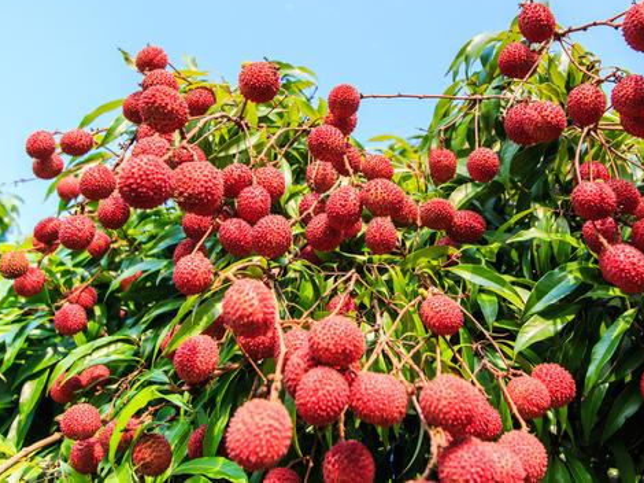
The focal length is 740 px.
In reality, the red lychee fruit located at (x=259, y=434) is 4 centimetres wide.
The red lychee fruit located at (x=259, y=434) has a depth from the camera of 35 centimetres.
